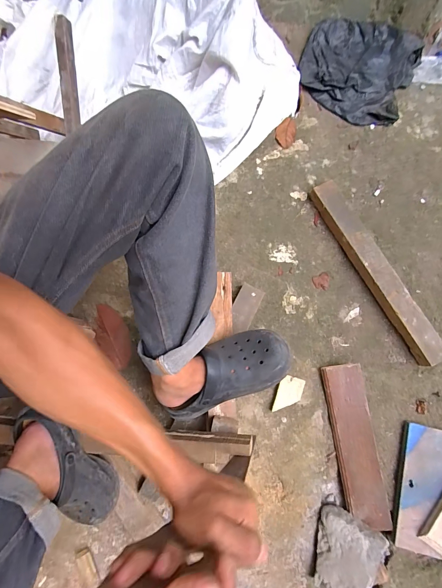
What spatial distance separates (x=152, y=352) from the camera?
0.48 meters

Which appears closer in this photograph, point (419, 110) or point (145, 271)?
point (145, 271)

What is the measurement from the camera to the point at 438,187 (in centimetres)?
79.4

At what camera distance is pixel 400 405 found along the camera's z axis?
669 millimetres

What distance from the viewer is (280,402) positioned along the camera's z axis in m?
0.66

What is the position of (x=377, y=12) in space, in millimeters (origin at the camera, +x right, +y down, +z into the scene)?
(477, -858, 893)

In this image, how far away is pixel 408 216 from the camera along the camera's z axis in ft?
2.54

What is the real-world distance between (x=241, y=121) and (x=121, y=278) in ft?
1.66

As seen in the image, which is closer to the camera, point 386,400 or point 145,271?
point 145,271

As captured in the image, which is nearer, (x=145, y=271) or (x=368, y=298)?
(x=145, y=271)

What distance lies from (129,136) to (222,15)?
55.9cm

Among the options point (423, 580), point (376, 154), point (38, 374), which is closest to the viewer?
point (38, 374)

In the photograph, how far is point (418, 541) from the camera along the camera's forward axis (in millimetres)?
599

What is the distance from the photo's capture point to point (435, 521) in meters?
0.59

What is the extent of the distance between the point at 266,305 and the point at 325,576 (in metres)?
0.56

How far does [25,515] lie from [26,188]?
0.46 meters

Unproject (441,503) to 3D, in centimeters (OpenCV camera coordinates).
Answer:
(45.5, 43.2, 60.4)

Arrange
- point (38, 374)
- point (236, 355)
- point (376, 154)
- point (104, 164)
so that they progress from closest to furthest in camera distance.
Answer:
1. point (38, 374)
2. point (104, 164)
3. point (236, 355)
4. point (376, 154)

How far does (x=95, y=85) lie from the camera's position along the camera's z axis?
0.82m

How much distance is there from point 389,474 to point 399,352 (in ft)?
0.88

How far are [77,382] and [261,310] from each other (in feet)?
1.68

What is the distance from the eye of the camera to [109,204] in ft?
1.05

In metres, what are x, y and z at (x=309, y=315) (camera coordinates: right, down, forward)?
(0.217, 0.054, 0.720)
